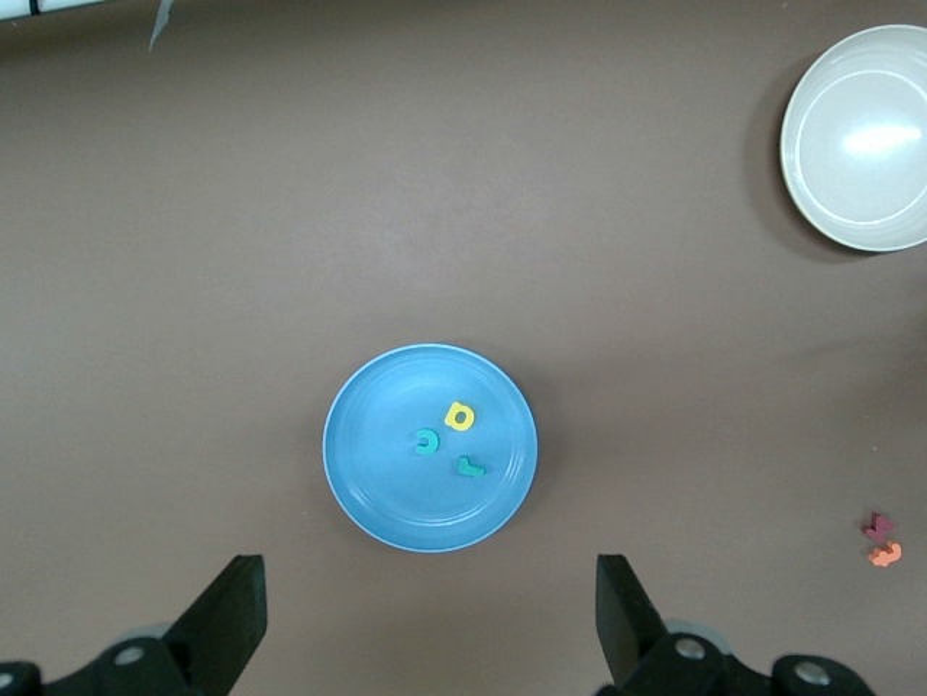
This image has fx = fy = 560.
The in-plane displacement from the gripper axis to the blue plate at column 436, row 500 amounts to 2.0 cm left and 11.1 cm down.
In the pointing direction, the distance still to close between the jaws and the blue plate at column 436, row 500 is 36.6 cm.
